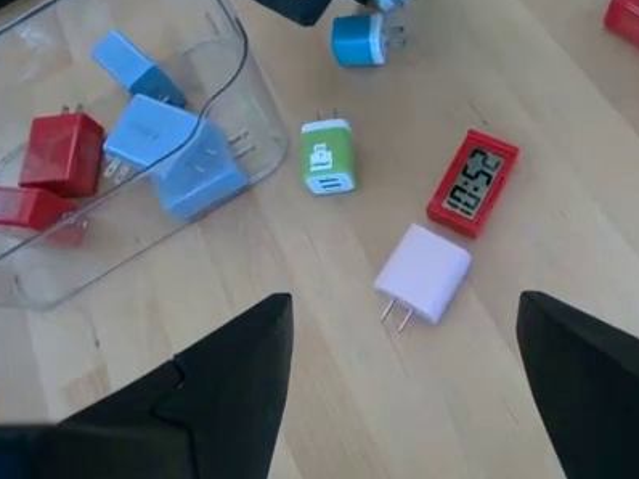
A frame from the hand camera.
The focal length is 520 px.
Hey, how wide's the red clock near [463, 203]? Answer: approx. 3.4cm
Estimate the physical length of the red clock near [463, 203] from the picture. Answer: approx. 6.3cm
